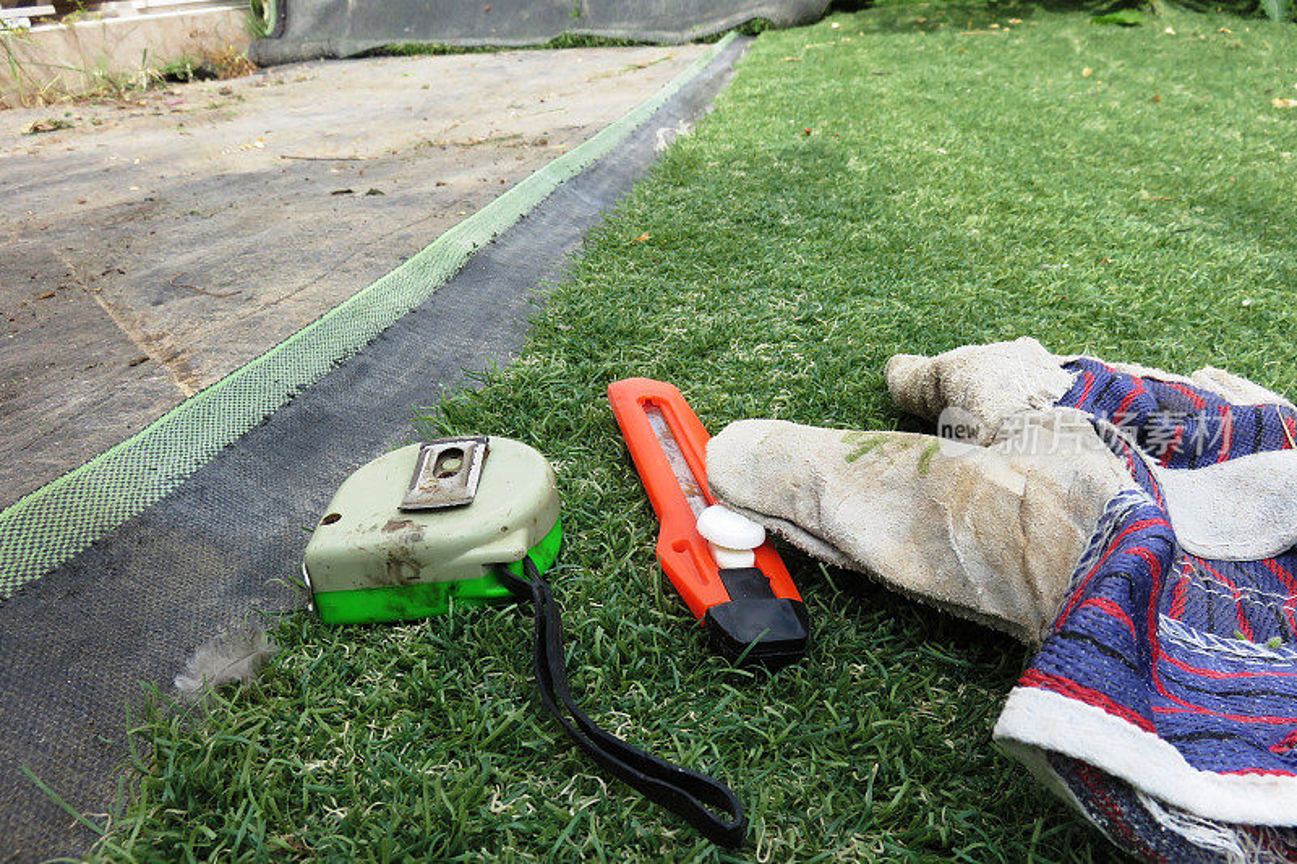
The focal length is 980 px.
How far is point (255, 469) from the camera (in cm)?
33.3
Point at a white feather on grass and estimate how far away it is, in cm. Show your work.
Position in the image: (226, 660)
Opposite edges: (175, 688), (268, 636)
Span in pixels = √((268 − 175)² + (688 − 636)²) = 107 px
Real span ≈ 3.0 cm
Distance from the camera = focal length × real span / span in pixels = 980 × 3.0 / 107 = 27.5 cm
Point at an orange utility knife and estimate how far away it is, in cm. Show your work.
Position in the image: (683, 550)
Opposite edges: (624, 381), (774, 663)
Span in pixels = √((774 − 624)² + (663 − 381)²) = 319 px
Real span ≈ 9.9 cm
Distance from the camera = focal length × real span / span in pixels = 980 × 9.9 / 319 = 30.4 cm
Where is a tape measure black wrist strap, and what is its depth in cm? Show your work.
Position in the image: (615, 749)
Opposite edges: (498, 571), (728, 846)
Span in pixels = √((728 − 498)² + (846 − 571)²) = 359 px
Real span ≈ 8.8 cm
Distance from the camera = focal length × real span / span in pixels = 980 × 8.8 / 359 = 24.0 cm
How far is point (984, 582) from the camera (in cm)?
27.1
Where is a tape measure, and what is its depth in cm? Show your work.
Position in the image: (480, 560)
Opposite edges: (360, 469), (743, 835)
Span in pixels = √((743 − 360)² + (835 − 469)²) = 530 px
Real span ≈ 15.7 cm
Distance from the camera = focal length × real span / span in pixels = 980 × 15.7 / 530 = 29.0 cm
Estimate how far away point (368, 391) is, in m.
0.393
